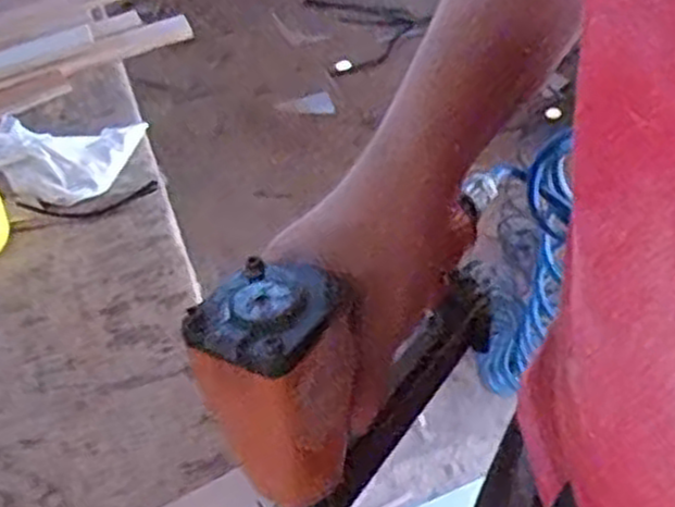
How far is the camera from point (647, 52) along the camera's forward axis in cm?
22.3

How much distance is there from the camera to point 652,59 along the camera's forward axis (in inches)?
8.72

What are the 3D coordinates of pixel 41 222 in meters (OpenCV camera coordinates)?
(-0.257, -0.027, 0.713)

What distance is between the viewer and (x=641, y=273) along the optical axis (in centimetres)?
25.1

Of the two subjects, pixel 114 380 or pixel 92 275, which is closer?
pixel 114 380

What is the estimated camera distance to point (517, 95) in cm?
42.4

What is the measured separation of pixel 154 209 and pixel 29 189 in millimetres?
112

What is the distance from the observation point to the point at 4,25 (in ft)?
3.023

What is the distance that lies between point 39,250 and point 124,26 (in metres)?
0.350

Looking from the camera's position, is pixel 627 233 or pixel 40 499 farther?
pixel 40 499

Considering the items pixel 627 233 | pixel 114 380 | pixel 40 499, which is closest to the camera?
pixel 627 233

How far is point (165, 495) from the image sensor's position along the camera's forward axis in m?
0.536

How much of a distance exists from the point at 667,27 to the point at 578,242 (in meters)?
0.097

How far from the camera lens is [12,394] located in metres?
0.597

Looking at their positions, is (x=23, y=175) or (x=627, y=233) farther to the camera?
(x=23, y=175)

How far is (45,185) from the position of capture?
72.9 centimetres

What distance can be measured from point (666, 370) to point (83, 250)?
0.542 meters

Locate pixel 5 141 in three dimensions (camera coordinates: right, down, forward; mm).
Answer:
(-298, -100, 735)

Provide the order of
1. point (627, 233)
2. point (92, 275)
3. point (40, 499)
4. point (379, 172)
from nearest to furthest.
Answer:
point (627, 233) < point (379, 172) < point (40, 499) < point (92, 275)

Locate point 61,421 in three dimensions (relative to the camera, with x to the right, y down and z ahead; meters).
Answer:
(-0.195, 0.119, 0.580)

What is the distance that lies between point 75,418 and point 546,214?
360 mm

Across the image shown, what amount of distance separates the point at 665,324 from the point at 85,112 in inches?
28.93

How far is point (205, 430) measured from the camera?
0.562m
